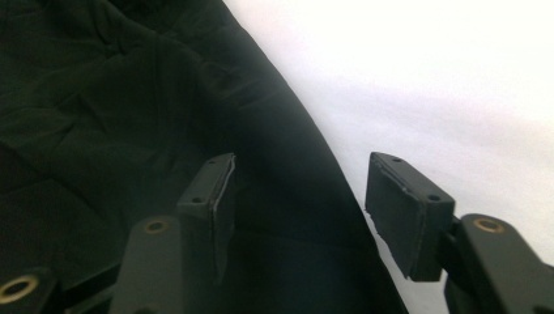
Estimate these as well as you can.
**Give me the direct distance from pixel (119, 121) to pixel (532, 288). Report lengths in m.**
0.196

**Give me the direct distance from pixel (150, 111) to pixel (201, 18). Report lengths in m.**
0.080

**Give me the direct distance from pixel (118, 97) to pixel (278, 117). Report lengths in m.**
0.110

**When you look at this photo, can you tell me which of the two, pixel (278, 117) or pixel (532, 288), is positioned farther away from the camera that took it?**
pixel (278, 117)

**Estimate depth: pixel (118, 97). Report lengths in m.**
0.184

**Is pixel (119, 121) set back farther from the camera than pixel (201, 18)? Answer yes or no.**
No.

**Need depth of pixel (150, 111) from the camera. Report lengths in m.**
0.176

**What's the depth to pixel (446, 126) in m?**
0.144

